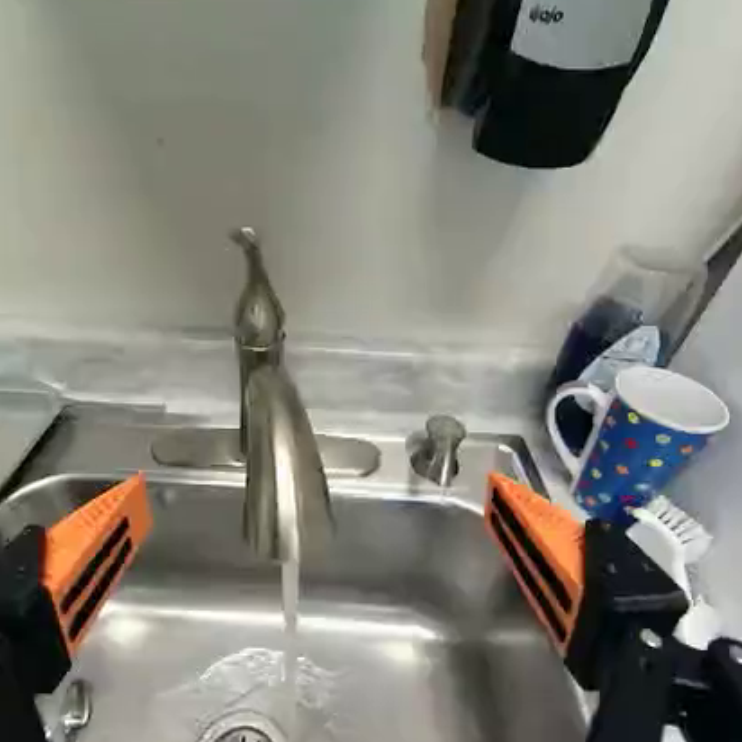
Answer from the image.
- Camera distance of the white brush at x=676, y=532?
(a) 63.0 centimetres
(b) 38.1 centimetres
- b
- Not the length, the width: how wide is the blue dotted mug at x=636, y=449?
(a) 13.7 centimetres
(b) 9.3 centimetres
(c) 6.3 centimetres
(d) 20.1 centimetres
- a
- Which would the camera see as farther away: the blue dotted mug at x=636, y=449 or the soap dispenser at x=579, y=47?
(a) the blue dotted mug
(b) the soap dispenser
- a
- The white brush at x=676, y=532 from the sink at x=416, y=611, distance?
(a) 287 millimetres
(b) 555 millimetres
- a
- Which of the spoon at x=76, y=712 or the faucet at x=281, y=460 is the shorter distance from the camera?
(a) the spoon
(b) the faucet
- b
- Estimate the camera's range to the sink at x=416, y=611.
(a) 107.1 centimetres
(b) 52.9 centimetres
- b
